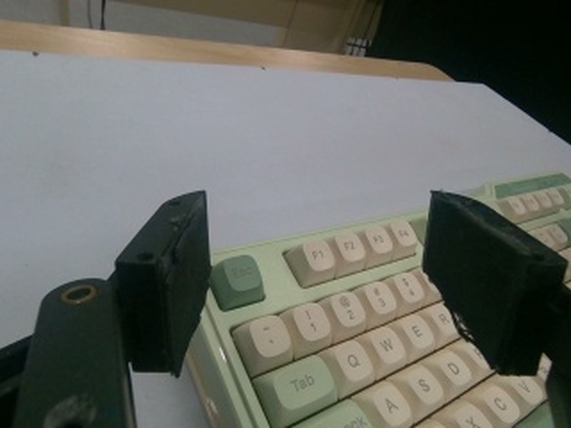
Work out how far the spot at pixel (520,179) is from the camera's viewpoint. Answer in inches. Looks like 12.3 in.
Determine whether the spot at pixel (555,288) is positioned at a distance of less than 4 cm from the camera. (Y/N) N
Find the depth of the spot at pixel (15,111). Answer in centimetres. Somewhere near 22.6 cm.
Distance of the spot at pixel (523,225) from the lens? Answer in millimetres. Approximately 256 mm.
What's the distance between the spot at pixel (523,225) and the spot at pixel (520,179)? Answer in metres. ~0.074 m
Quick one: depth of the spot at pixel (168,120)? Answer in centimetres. 27.0 cm, roughly.
